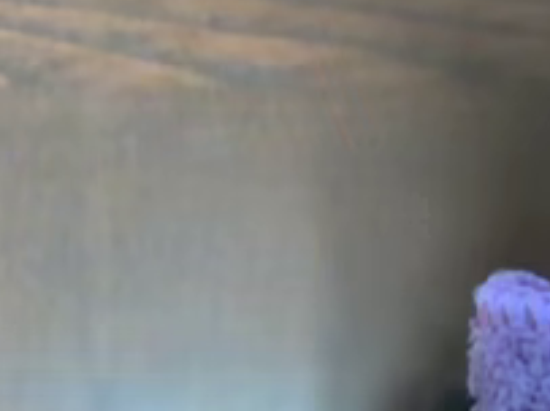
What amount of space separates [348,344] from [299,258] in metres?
0.035

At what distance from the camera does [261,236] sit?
0.327 metres

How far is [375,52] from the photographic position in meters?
0.334

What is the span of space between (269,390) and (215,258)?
0.050 m

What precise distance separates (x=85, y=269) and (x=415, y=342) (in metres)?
0.118

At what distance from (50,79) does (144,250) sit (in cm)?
7.4

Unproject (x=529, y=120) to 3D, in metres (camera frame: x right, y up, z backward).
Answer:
(0.096, 0.032, -0.321)

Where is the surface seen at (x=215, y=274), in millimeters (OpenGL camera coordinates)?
(-19, -24, -328)

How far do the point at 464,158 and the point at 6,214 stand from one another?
163 millimetres

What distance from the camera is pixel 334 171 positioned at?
328 millimetres

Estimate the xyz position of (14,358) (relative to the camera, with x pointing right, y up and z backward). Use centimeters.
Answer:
(-8.4, -5.0, -33.2)

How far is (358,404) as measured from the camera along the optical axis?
313mm

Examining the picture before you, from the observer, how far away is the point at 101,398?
326 millimetres

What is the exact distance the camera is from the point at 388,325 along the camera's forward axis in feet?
1.037

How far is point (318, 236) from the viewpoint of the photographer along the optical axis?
0.325 m

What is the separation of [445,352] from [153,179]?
12.2 centimetres

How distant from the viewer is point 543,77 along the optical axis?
32.3 cm

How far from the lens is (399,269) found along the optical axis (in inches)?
12.55
